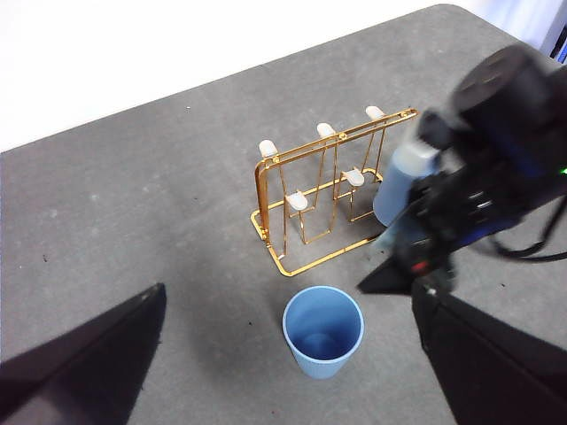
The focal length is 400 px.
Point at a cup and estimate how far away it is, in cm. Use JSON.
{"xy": [324, 329], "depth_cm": 50.1}
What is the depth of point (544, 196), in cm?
29.5
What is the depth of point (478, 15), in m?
1.069
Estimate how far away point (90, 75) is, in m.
0.711
